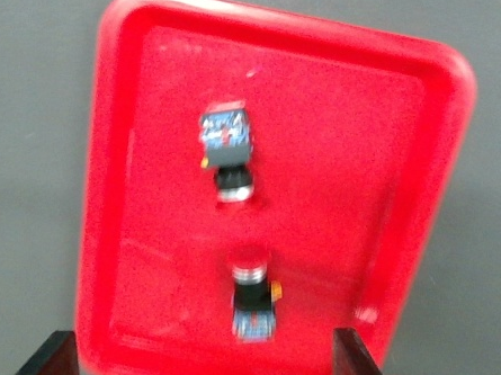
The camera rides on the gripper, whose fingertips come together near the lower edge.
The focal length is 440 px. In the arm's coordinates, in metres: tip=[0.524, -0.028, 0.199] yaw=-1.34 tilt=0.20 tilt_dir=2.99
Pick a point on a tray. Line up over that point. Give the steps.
Tray: pixel (356, 144)
Spot straight below the gripper: (240, 200)
Error right in the image ~ 0.092 m
Error up in the image ~ 0.046 m
Image right, in the arm's axes = (cos(yaw), sin(yaw)) = (cos(-1.34), sin(-1.34)) = (0.229, -0.973)
Image up, in the arm's axes = (-sin(yaw), cos(yaw)) = (0.973, 0.229)
Move = error right * image right + error up * image up = 0.092 * (0.229, -0.973) + 0.046 * (0.973, 0.229) = (0.066, -0.079) m
Goal = tip + move = (0.524, -0.028) + (0.066, -0.079) = (0.590, -0.107) m
Length of the move = sqrt(0.066**2 + (-0.079)**2) = 0.103 m
Already lined up (within 0.02 m)? 0.103 >= 0.02, so no
